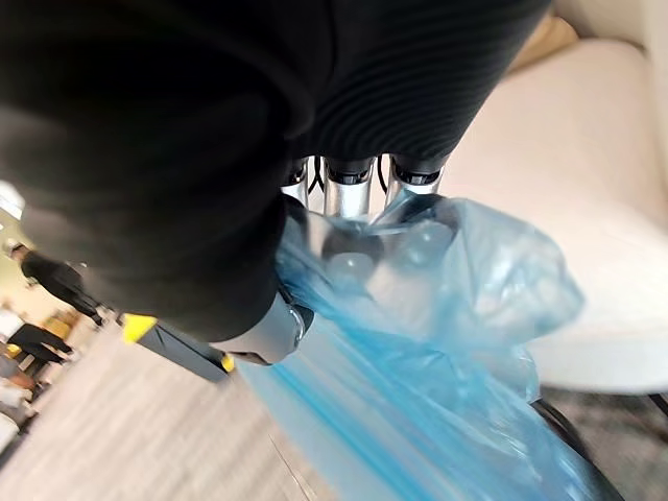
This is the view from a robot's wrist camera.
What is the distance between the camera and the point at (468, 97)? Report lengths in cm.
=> 6.5 cm
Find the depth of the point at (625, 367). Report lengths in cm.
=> 28.6 cm
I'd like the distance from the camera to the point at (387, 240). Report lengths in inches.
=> 4.8 in
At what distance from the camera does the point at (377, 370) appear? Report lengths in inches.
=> 6.1 in
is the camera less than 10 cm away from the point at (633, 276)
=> no
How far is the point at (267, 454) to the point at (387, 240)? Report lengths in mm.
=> 937 mm
